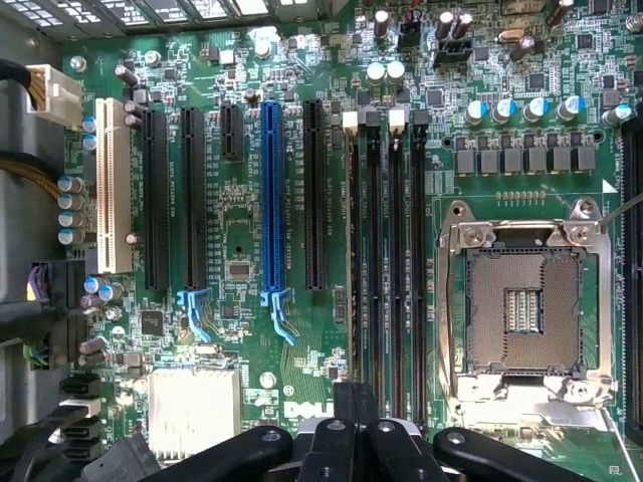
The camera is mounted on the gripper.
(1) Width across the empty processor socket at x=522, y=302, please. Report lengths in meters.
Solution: 0.049 m.
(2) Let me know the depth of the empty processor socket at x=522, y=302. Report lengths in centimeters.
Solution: 18.3 cm.
